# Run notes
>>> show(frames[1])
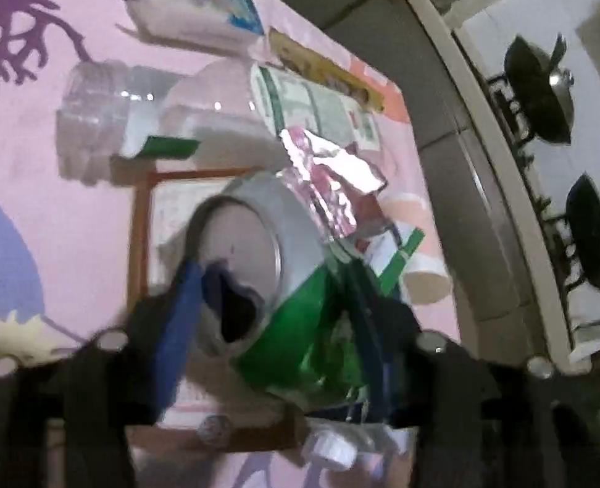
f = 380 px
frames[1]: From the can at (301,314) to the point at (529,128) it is 38.3 inches.
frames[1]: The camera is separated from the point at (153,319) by 3.5 inches.
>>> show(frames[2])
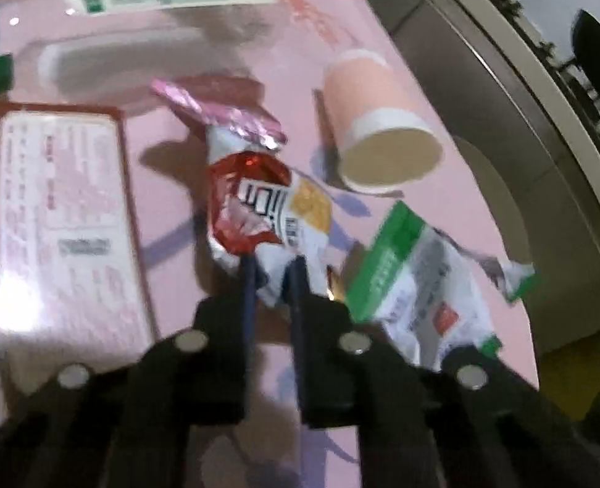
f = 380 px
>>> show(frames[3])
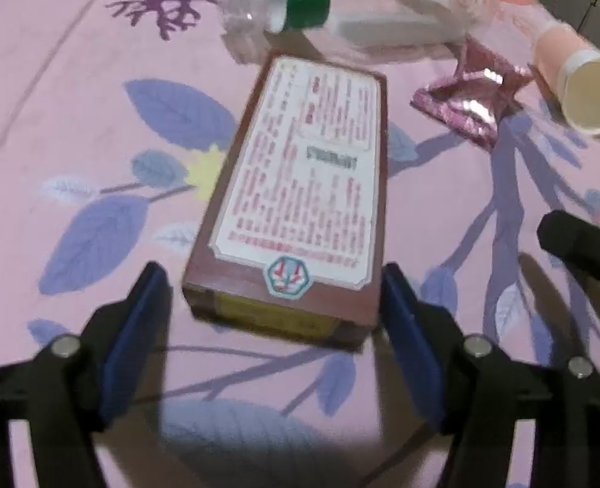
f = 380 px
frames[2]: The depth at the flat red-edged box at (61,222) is 4.4 inches.
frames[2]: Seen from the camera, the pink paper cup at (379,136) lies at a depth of 7.8 inches.
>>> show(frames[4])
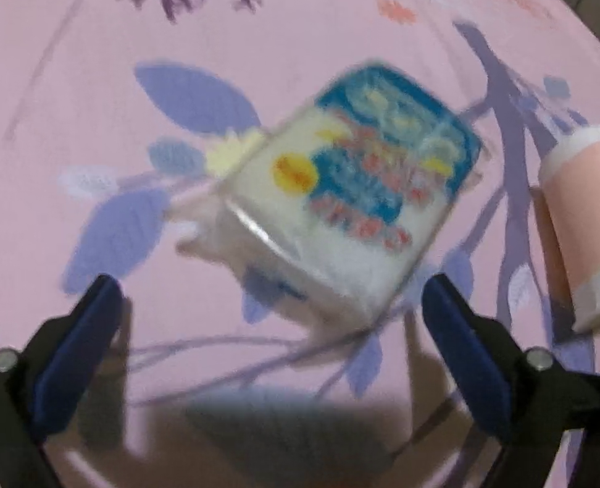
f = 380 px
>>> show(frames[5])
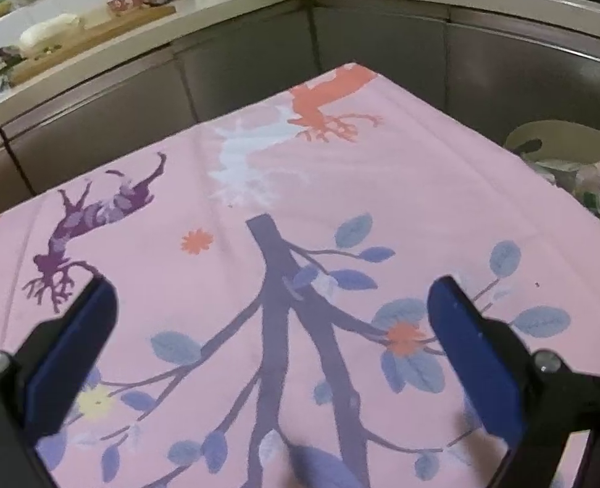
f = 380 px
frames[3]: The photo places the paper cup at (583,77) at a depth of 7.5 inches.
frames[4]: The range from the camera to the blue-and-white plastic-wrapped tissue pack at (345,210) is 4.3 inches.
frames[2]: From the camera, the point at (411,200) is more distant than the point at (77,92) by 5.3 inches.
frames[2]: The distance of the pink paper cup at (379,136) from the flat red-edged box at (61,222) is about 6.4 inches.
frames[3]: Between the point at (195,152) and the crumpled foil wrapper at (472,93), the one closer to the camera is the point at (195,152).
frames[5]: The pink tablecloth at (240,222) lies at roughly 13.7 inches from the camera.
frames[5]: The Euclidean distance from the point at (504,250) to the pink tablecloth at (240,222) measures 9.2 inches.
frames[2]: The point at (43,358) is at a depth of 3.7 inches.
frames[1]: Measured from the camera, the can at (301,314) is 4.4 inches away.
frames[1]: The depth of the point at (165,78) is 5.4 inches.
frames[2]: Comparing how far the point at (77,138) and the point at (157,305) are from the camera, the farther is the point at (157,305).
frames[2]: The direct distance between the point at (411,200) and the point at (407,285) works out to 4.9 inches.
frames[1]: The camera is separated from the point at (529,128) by 32.3 inches.
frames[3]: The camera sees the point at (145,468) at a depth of 3.8 inches.
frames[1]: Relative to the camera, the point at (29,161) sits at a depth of 5.0 inches.
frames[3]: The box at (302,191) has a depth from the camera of 4.9 inches.
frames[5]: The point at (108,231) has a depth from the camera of 14.5 inches.
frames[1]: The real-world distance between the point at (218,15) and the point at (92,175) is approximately 5.2 inches.
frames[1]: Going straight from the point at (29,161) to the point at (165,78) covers 2.7 inches.
